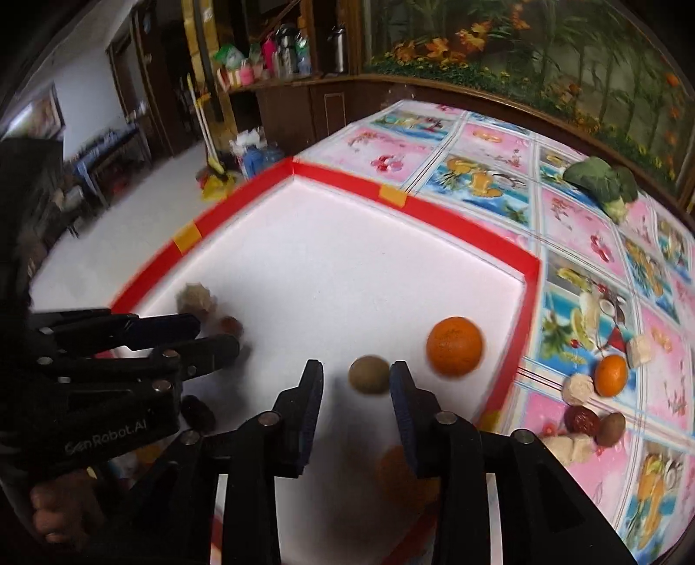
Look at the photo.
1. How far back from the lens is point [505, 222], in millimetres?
~230 millimetres
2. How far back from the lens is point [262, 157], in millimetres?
~1370 millimetres
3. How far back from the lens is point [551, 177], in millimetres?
~304 millimetres
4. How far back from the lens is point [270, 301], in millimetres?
~179 millimetres
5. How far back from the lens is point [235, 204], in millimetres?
~227 millimetres
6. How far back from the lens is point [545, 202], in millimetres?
~258 millimetres
